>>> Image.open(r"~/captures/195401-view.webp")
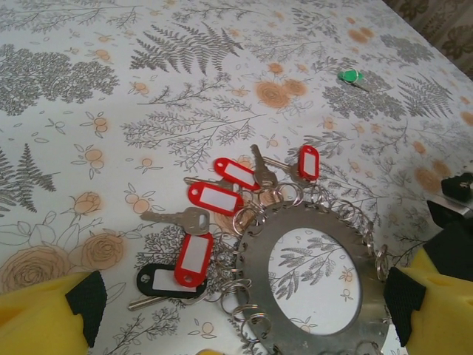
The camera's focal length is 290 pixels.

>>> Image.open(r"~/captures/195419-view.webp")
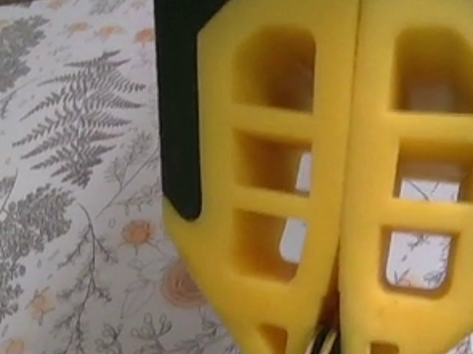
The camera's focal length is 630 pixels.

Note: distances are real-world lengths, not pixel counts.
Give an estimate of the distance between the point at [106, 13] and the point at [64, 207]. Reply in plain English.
About 0.242 meters.
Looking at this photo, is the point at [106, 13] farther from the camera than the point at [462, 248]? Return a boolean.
True
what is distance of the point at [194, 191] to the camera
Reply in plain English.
The point at [194, 191] sits about 0.089 meters away.
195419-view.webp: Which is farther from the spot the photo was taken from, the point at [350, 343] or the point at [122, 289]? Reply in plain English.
The point at [122, 289].
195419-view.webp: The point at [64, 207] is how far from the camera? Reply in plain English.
Close to 0.408 meters.
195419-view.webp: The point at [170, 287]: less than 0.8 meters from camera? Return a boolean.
True
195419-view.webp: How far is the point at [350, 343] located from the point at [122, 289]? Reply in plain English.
Looks like 0.276 meters.
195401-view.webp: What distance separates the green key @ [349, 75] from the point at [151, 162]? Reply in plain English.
About 0.321 meters apart.
